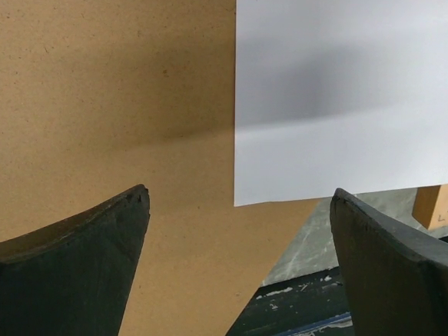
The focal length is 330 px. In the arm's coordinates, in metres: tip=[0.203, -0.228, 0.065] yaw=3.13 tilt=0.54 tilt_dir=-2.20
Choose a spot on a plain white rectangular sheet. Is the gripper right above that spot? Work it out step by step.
Plain white rectangular sheet: at (408, 64)
Spot straight below the gripper: (214, 148)
Offset right in the image ≈ 0.122 m
Offset up in the image ≈ 0.042 m
Image right, in the arm's axes = (cos(yaw), sin(yaw)) = (cos(3.13), sin(3.13)) = (-1.000, 0.012)
Image up, in the arm's axes = (-sin(yaw), cos(yaw)) = (-0.012, -1.000)
Move = offset right · image right + offset up · image up = 0.122 · (-1.000, 0.012) + 0.042 · (-0.012, -1.000) = (-0.123, -0.041) m
Goal = tip + move = (0.203, -0.228) + (-0.123, -0.041) = (0.080, -0.269) m
Length of the move = √((-0.123)² + (-0.041)²) = 0.130 m
Lined up (within 0.02 m)? 0.130 ≥ 0.02, so no
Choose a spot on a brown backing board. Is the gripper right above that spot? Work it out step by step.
Brown backing board: at (80, 54)
Spot straight below the gripper: (214, 148)
Offset right in the image ≈ -0.061 m
Offset up in the image ≈ 0.054 m
Image right, in the arm's axes = (cos(yaw), sin(yaw)) = (cos(3.13), sin(3.13)) = (-1.000, 0.012)
Image up, in the arm's axes = (-sin(yaw), cos(yaw)) = (-0.012, -1.000)
Move = offset right · image right + offset up · image up = -0.061 · (-1.000, 0.012) + 0.054 · (-0.012, -1.000) = (0.060, -0.055) m
Goal = tip + move = (0.203, -0.228) + (0.060, -0.055) = (0.263, -0.283) m
Length of the move = √(0.060² + (-0.055)²) = 0.081 m
Lined up (within 0.02 m)? 0.081 ≥ 0.02, so no
